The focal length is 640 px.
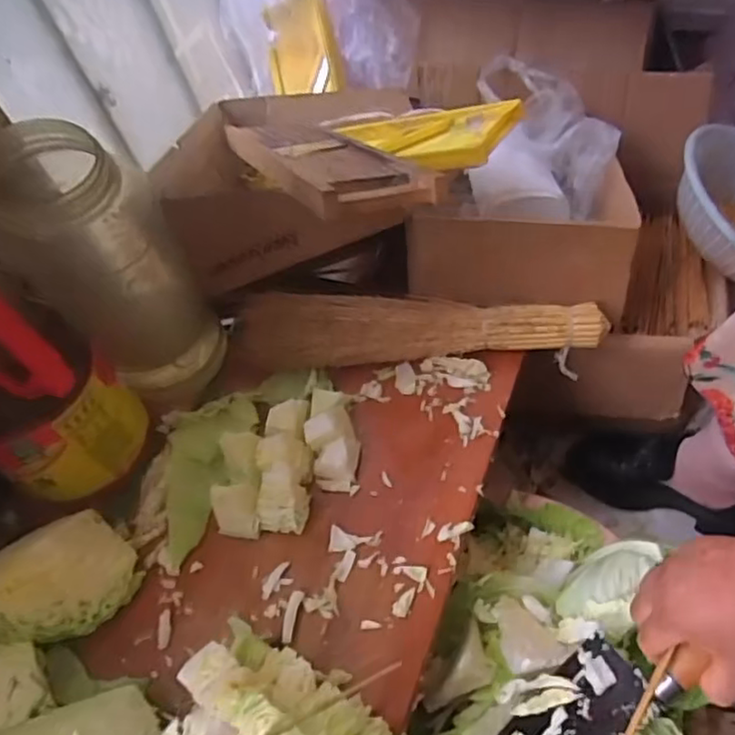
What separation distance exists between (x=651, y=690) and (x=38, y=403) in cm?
48.3

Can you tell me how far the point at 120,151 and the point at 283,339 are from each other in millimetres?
316

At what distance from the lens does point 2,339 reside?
19.52 inches

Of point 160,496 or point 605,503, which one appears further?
point 605,503

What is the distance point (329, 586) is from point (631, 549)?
26.3cm

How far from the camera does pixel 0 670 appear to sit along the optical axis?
499 mm

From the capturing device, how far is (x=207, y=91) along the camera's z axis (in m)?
0.891

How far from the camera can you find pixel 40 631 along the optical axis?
1.713 feet

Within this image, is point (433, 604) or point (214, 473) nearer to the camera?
point (433, 604)

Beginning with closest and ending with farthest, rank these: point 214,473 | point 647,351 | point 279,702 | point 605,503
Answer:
point 279,702, point 214,473, point 647,351, point 605,503

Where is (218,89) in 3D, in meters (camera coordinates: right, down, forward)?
(-0.174, -0.358, 0.904)

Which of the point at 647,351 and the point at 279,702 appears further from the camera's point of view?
the point at 647,351

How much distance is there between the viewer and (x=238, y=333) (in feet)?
2.159

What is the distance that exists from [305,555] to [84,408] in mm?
202

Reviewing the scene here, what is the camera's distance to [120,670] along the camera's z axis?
0.538m

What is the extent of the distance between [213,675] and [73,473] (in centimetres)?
21.4

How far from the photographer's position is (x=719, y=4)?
775mm

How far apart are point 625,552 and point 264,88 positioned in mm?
783

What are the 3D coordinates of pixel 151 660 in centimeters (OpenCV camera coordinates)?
(-15.3, 22.5, 54.1)

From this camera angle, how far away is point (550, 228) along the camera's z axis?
59.5cm

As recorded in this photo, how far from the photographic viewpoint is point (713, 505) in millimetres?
692

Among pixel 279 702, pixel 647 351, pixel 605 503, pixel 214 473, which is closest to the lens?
pixel 279 702

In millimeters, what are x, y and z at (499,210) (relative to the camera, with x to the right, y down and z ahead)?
(160, -181, 732)
